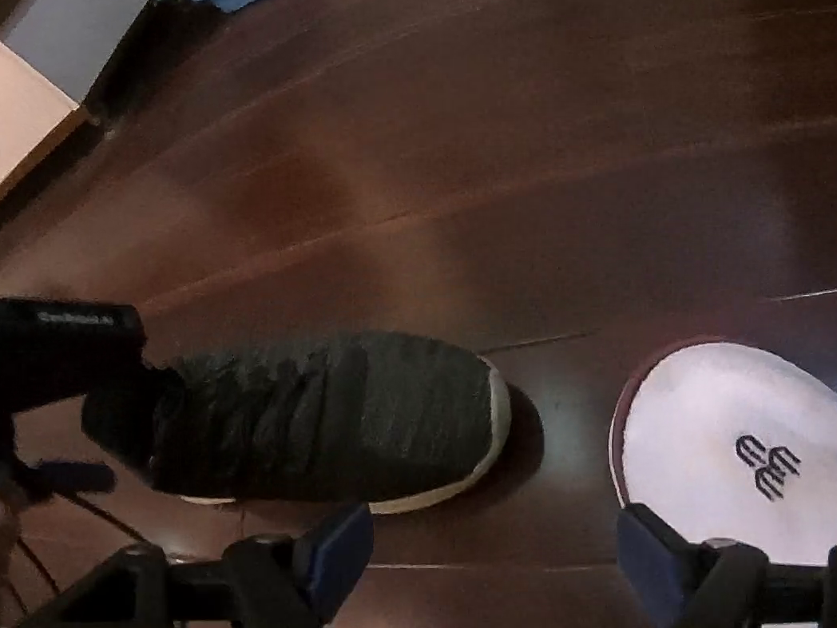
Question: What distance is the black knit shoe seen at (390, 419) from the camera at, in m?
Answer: 0.29 m

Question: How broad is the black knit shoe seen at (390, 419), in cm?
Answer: 8 cm

